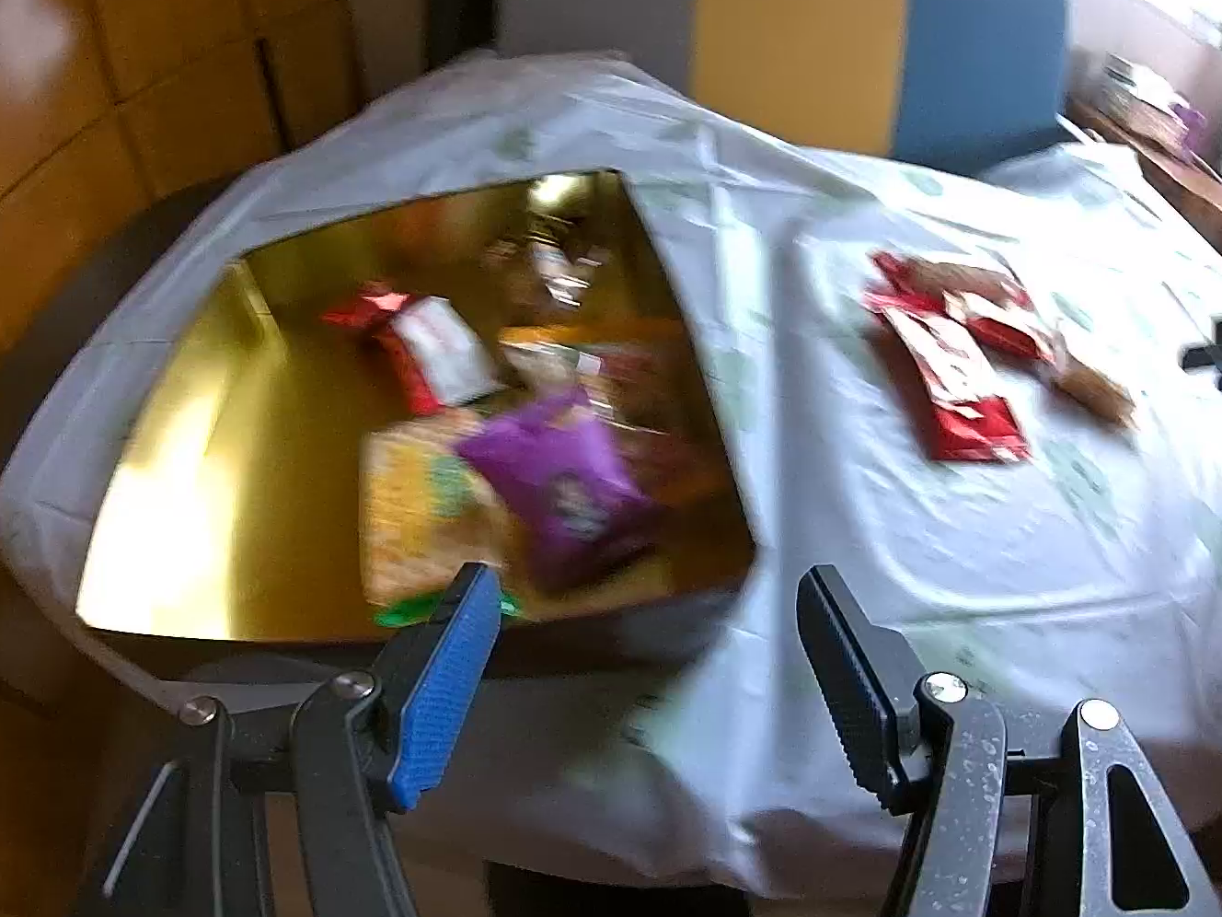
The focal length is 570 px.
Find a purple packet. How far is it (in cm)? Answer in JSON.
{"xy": [551, 463], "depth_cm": 18.7}
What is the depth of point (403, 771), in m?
0.061
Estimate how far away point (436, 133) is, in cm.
51.2
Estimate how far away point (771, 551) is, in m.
0.218
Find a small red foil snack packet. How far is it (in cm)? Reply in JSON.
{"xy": [961, 409], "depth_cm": 24.9}
